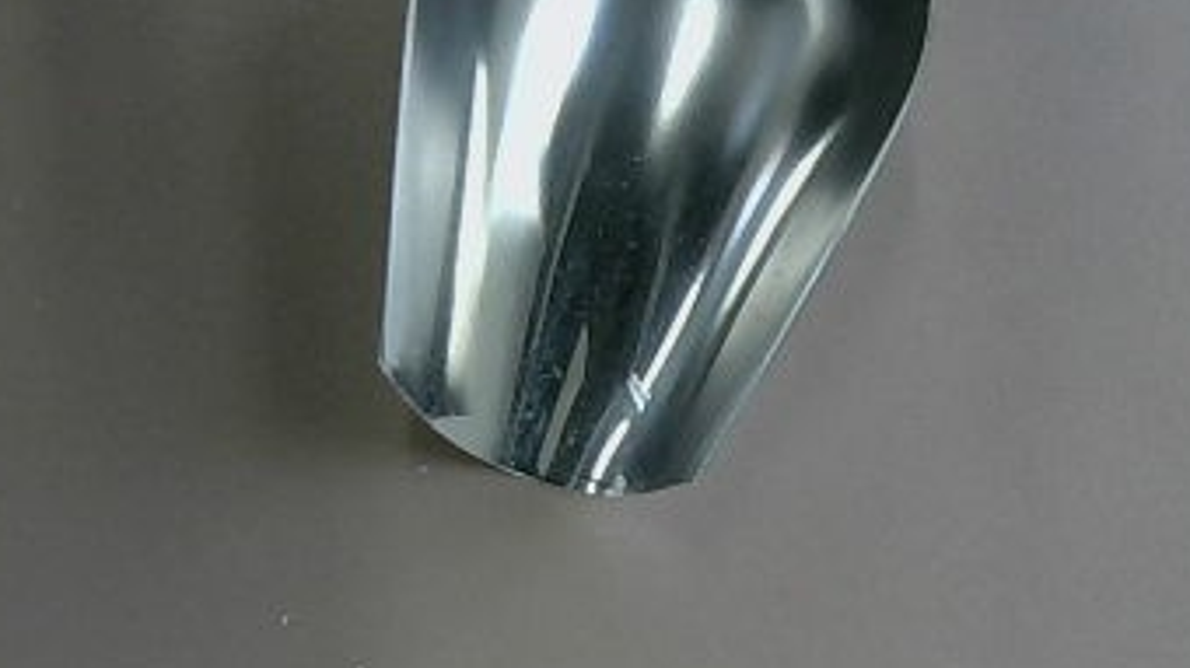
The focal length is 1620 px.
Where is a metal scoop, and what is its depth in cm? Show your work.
Position in the image: (649, 96)
Edges: (399, 77), (902, 117)
Apparent span = √((902 - 399)² + (117 - 77)²) = 505 px
Physical span ≈ 9.5 cm
Depth = focal length × physical span / apparent span = 1620 × 9.5 / 505 = 30.5 cm
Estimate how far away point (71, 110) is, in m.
0.334
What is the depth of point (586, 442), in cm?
32.3
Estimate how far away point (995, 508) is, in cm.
34.6
